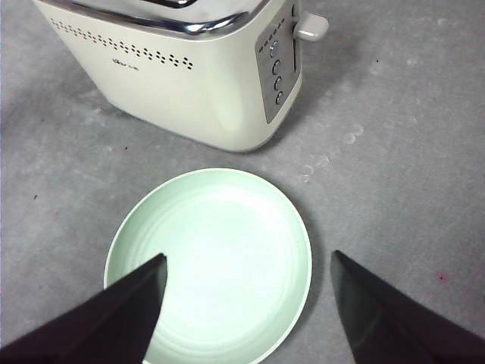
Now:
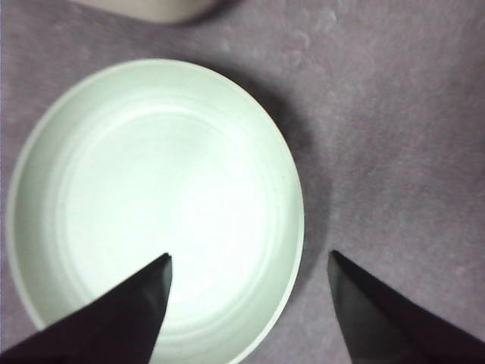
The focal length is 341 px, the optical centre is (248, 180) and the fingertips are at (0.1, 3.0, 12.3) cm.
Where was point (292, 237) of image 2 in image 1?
[303, 278]
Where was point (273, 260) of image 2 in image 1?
[289, 295]
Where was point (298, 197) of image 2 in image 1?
[308, 253]
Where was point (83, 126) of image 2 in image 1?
[168, 203]
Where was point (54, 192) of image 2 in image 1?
[139, 243]
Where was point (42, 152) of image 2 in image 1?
[137, 217]
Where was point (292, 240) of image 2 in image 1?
[303, 279]
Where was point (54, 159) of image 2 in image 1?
[144, 222]
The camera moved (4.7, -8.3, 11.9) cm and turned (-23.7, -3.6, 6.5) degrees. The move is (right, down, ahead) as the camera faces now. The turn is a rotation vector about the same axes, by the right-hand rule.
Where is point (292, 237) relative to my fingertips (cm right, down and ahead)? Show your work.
Same point in image 1: (303, 278)
Lens distortion: small
With the camera's turn undone = (303, 278) rotated by (23.7, 3.6, -6.5) degrees = (326, 127)
Disparity in y = 127 - 237 = -110 px
Pixels from centre = 127 - 180 = -53 px
Depth = (focal length * move down - pixels from centre * move ahead) / disparity = (341 * (-8.3) - (-53) * 11.9) / (-110) = (-2830.3 - (-630.7)) / (-110) = -2199.6 / (-110) = 20.0 cm
Right of the camera = (x - centre x) * depth / focal length = (292 - 248) * 20.0 / 341 = 2.6 cm
Down from the camera = (y - centre y) * depth / focal length = (237 - 180) * 20.0 / 341 = 3.3 cm
From the fingertips = (right, down, depth) - fingertips = (2.6, 3.3, 20.0) - (0.1, 3.0, 12.3) = (2.5, 0.3, 7.7) cm
Would the fingertips close on that exact spot? no
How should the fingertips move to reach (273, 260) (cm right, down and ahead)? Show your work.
Same point in image 1: (289, 295)
Lens distortion: small
With the camera's turn undone = (289, 295) rotated by (23.7, 3.6, -6.5) degrees = (313, 144)
Disparity in y = 144 - 260 = -116 px
Pixels from centre = 144 - 180 = -36 px
Depth = (focal length * move down - pixels from centre * move ahead) / disparity = (341 * (-8.3) - (-36) * 11.9) / (-116) = (-2830.3 - (-428.4)) / (-116) = -2401.9 / (-116) = 20.7 cm
Right of the camera = (x - centre x) * depth / focal length = (273 - 248) * 20.7 / 341 = 1.5 cm
Down from the camera = (y - centre y) * depth / focal length = (260 - 180) * 20.7 / 341 = 4.9 cm
From the fingertips = (right, down, depth) - fingertips = (1.5, 4.9, 20.7) - (0.1, 3.0, 12.3) = (1.4, 1.9, 8.4) cm
Would the fingertips close on that exact spot? no
